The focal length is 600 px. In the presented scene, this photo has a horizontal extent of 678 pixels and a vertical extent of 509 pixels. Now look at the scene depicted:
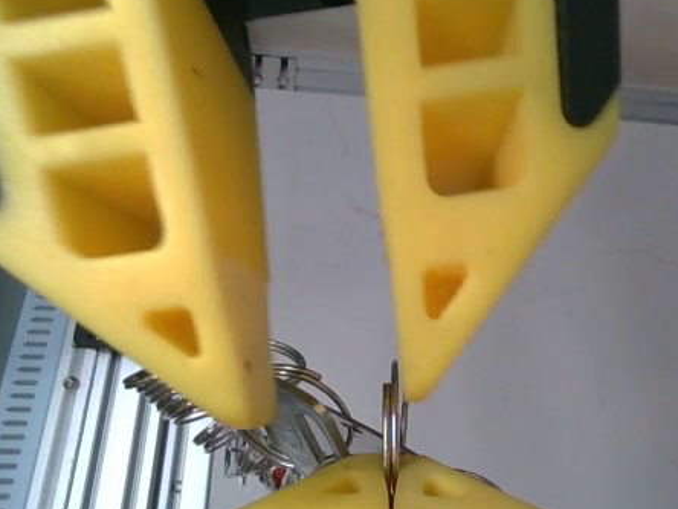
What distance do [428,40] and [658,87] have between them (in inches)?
33.39

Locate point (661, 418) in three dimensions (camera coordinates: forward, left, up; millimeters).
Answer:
(527, -298, -151)

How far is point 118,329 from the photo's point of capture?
65 millimetres

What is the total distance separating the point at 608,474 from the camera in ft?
1.640

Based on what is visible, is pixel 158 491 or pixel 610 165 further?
pixel 610 165

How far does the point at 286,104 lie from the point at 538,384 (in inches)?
15.47

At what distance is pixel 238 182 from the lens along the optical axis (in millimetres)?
86

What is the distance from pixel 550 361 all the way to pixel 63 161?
1.787 ft

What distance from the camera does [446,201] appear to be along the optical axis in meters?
0.061

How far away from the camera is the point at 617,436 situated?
51.7 centimetres

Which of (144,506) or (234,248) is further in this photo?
(144,506)

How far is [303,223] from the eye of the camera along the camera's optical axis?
597mm

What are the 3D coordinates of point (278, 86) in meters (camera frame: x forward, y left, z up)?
(0.698, 0.068, 0.192)

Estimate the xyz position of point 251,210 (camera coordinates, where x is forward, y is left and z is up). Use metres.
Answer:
(0.092, 0.013, 0.007)

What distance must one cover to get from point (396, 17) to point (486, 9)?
0.39 inches

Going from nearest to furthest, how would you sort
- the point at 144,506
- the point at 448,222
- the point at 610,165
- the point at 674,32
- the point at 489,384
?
1. the point at 448,222
2. the point at 144,506
3. the point at 489,384
4. the point at 610,165
5. the point at 674,32

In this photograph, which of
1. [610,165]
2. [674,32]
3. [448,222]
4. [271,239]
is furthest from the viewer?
[674,32]

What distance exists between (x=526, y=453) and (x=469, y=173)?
492mm

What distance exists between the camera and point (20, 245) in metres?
0.064

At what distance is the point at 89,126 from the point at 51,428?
1.607ft

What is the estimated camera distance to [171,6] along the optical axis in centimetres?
6.7

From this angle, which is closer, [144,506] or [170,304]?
[170,304]

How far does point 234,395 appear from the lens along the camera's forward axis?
0.219 feet
